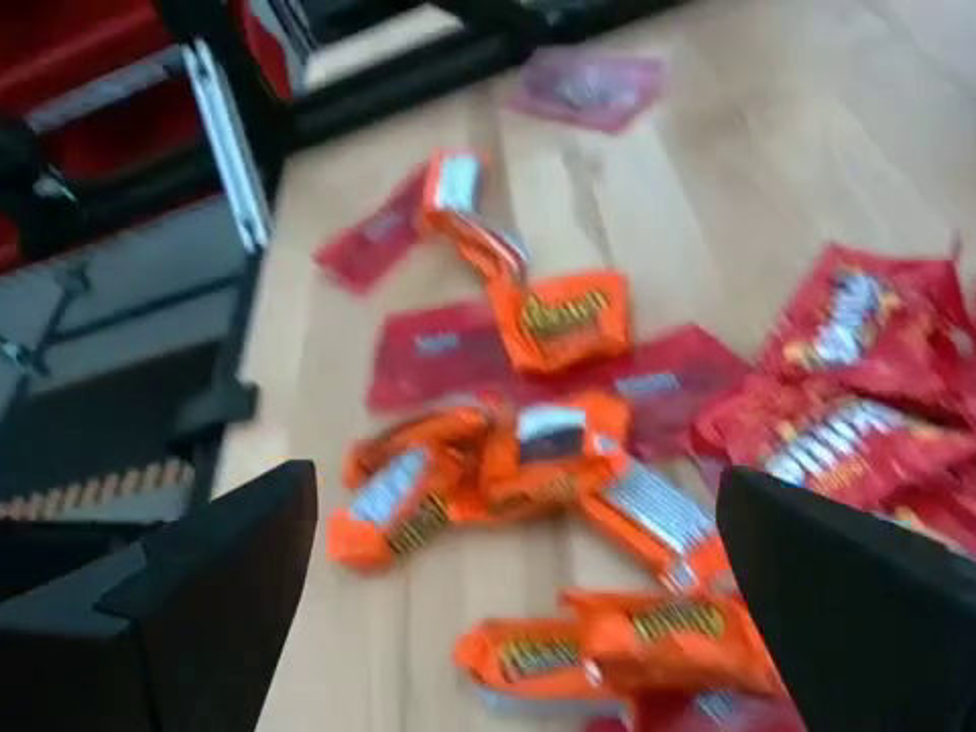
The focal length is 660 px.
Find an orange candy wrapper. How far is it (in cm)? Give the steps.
Position in the image: (680, 641)
Opposite edges: (674, 596), (674, 688)
Size in pixels = 688 - 596 = 92 px
Physical size ~ 2.7 cm
Depth = focal length * physical size / size in pixels = 660 * 2.7 / 92 = 19.4 cm
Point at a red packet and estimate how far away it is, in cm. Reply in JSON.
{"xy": [588, 90], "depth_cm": 45.6}
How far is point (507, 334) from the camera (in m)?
0.306
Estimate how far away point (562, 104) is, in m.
0.457
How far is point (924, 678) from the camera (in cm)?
6.6
